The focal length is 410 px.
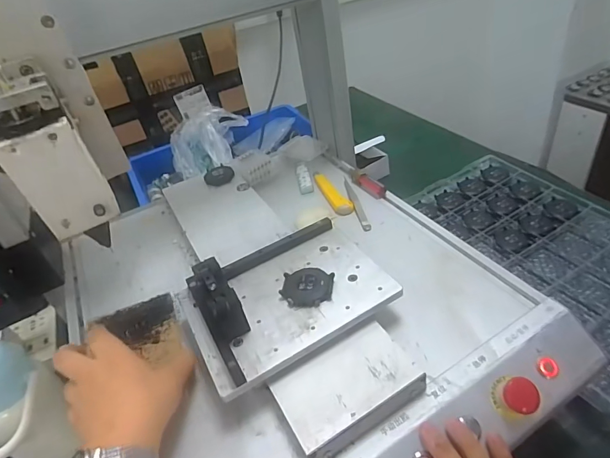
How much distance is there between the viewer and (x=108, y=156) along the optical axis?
423 millimetres

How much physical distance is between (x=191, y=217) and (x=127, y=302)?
0.475ft

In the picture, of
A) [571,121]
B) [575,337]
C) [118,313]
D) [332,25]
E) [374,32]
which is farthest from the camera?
[374,32]

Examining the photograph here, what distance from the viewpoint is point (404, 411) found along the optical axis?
35.4cm

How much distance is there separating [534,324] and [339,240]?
0.221 metres

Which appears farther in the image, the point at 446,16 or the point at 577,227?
the point at 446,16

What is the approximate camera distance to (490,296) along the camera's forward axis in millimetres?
437

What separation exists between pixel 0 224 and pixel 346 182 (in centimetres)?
44.9

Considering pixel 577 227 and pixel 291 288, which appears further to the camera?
pixel 577 227

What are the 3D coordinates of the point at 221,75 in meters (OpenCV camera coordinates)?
(-0.197, -0.366, 0.973)

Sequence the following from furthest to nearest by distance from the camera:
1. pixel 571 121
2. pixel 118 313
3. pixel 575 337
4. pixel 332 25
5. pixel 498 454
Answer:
pixel 571 121, pixel 332 25, pixel 118 313, pixel 575 337, pixel 498 454

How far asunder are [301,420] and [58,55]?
14.98 inches

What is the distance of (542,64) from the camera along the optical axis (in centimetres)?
117.4

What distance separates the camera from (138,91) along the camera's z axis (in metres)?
0.911

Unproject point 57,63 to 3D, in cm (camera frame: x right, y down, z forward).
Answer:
(-21.9, -14.7, 36.9)

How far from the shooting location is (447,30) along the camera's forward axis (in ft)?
4.570

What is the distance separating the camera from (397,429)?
0.344 m

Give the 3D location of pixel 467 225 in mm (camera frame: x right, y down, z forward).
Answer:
(280, -5, 688)

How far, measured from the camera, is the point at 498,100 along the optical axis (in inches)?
52.81

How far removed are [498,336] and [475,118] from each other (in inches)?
48.49

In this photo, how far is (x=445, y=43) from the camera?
141.2 centimetres

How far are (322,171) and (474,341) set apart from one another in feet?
1.201

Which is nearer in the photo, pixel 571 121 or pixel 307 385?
pixel 307 385
